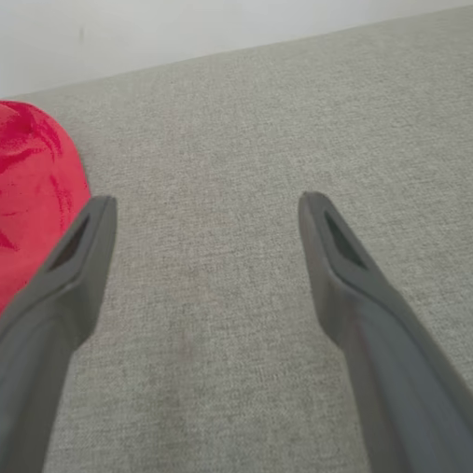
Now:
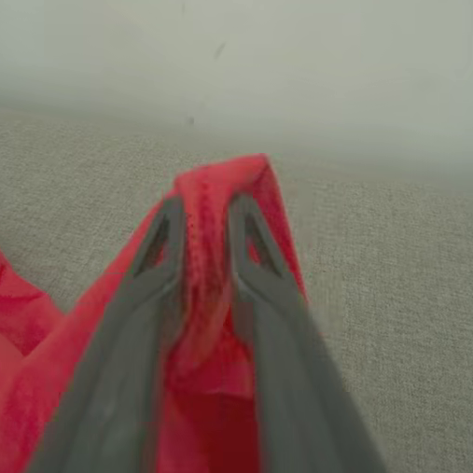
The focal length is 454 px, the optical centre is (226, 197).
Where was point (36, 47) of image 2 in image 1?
out of view
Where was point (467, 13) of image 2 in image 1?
out of view
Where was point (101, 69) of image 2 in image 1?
out of view
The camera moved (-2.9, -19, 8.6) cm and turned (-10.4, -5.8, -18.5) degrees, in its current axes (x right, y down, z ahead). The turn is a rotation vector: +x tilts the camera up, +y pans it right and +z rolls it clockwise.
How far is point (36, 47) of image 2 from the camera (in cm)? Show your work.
Same point in image 1: out of view, so can't triangulate
Estimated depth: about 44.2 cm
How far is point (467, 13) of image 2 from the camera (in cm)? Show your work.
Same point in image 1: out of view, so can't triangulate
Estimated depth: about 33.4 cm
